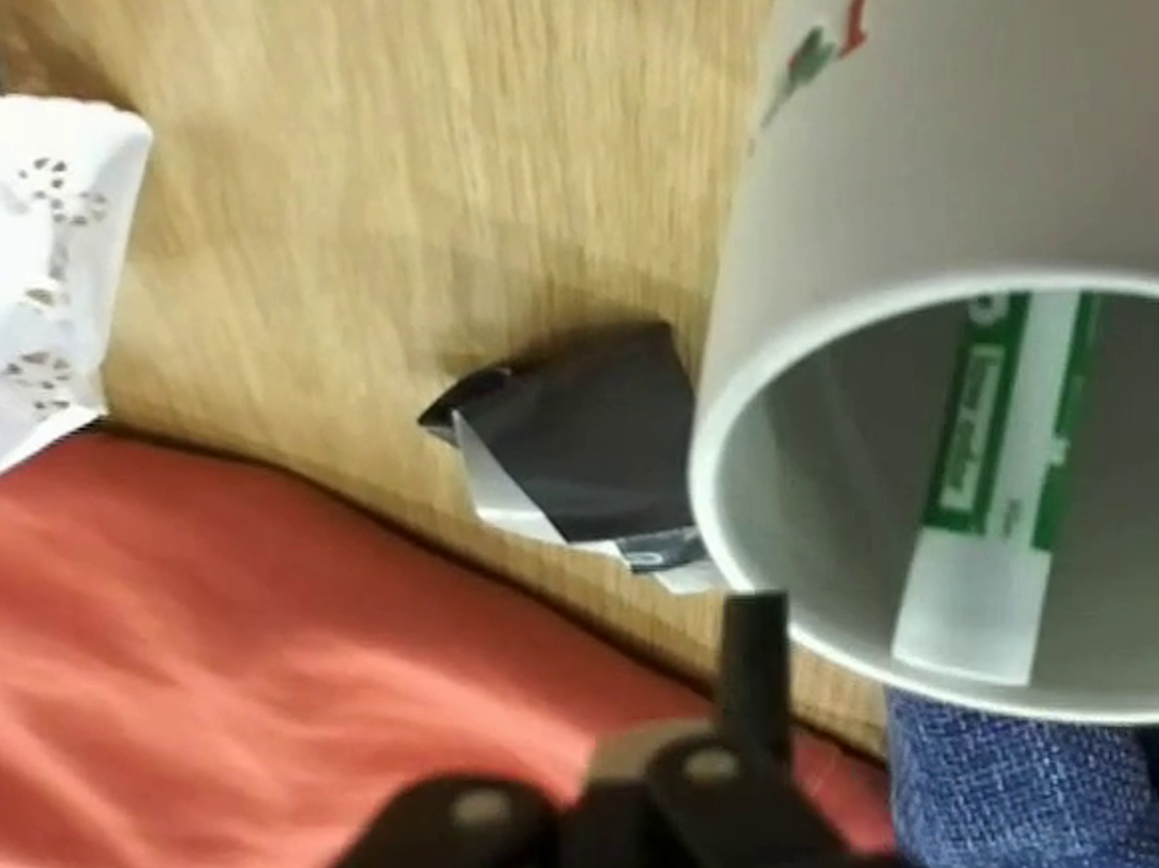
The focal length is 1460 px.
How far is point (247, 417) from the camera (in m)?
0.359
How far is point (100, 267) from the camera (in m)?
0.294
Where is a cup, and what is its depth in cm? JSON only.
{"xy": [1072, 132], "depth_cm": 14.5}
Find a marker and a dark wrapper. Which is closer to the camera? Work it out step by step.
Marker: at (1006, 488), depth ≈ 18.9 cm
Dark wrapper: at (576, 442), depth ≈ 29.4 cm
Comparison: 18.9 < 29.4
Answer: marker
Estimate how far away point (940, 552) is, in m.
0.192
